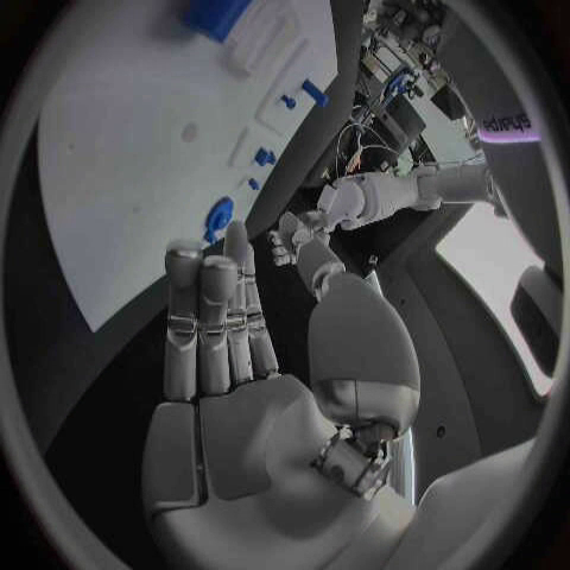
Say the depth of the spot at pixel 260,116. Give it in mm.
approximately 169 millimetres

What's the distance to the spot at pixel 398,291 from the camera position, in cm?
approximately 186.7 centimetres

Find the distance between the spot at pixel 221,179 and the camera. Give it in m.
approximately 0.209 metres

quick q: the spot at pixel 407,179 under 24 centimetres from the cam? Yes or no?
no

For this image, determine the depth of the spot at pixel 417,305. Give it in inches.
approximately 57.5 inches

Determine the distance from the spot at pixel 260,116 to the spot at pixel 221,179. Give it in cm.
approximately 9.2 centimetres

